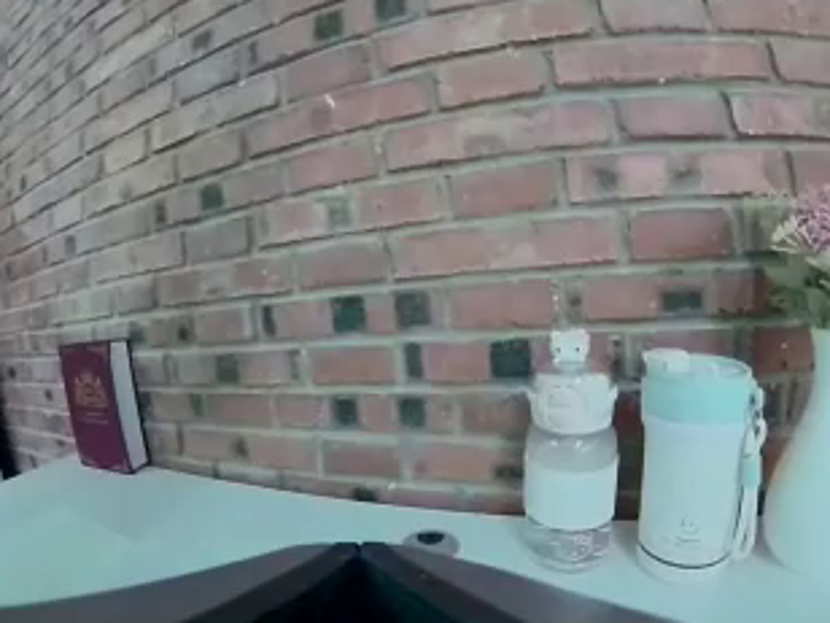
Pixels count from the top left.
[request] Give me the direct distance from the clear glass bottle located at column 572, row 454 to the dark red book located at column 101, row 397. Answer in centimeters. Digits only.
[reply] 65.9
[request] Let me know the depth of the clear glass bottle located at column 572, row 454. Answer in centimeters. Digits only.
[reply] 29.0
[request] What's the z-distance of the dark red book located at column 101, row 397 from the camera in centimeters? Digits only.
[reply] 59.1
